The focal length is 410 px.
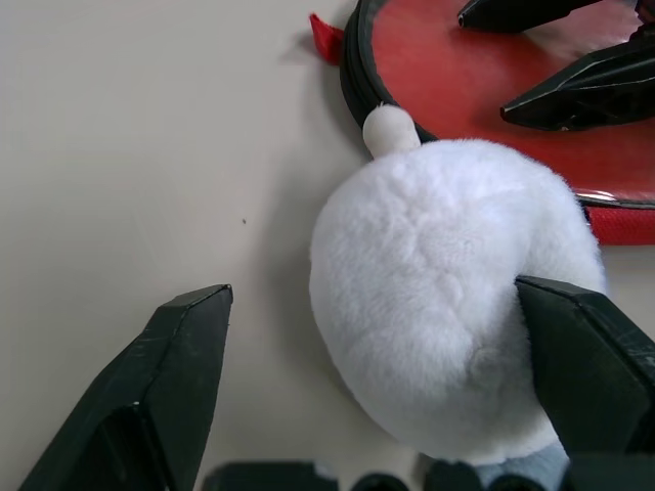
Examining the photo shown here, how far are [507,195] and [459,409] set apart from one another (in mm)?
51

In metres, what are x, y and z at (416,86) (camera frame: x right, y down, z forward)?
(0.037, -0.066, 0.166)

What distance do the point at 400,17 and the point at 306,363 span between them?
15.9cm

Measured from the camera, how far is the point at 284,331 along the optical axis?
0.12m

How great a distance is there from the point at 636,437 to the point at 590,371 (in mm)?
11

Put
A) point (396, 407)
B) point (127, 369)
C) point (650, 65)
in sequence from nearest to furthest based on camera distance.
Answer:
point (127, 369) → point (396, 407) → point (650, 65)

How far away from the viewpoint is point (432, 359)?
0.09 m

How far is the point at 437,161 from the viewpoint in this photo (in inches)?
3.82

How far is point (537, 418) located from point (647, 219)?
4.02 inches

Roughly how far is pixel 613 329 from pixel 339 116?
13.1 centimetres

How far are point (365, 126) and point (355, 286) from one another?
0.05 m

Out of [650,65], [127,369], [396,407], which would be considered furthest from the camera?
[650,65]

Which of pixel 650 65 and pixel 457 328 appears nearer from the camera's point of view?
pixel 457 328

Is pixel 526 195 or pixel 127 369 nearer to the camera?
pixel 127 369

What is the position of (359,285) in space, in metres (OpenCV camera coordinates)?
(0.007, 0.009, 0.094)

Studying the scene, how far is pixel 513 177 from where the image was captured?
9.9 cm

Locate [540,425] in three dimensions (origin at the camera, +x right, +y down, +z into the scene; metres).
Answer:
(0.046, 0.038, 0.085)

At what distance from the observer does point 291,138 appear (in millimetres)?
158

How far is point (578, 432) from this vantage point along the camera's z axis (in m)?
0.07

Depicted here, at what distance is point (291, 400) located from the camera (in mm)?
108

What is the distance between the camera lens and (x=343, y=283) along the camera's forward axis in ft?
0.32

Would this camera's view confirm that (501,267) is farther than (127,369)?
Yes

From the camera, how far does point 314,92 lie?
0.570 ft
